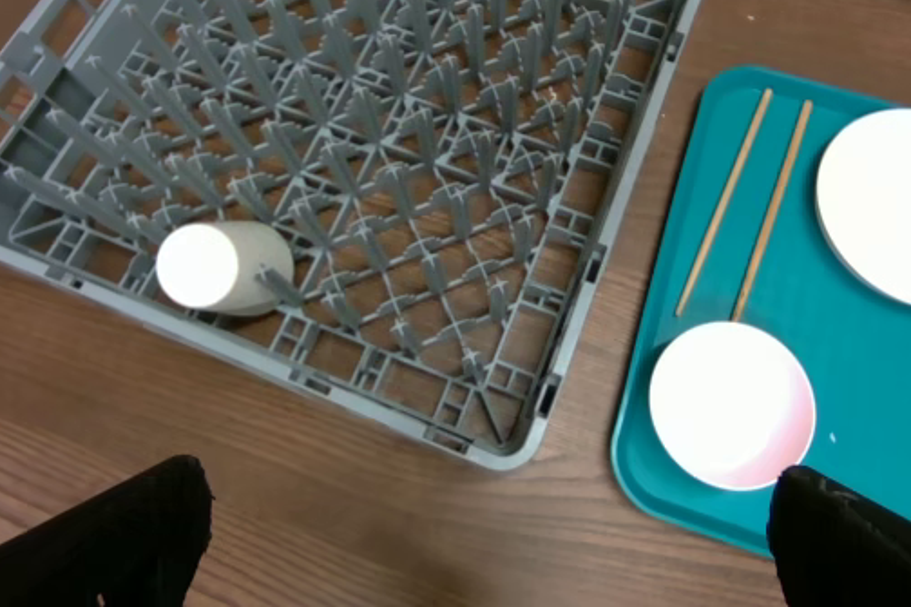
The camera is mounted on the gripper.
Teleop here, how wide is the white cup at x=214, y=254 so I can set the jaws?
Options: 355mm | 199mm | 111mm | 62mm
62mm
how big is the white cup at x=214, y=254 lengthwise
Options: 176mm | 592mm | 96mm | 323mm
96mm
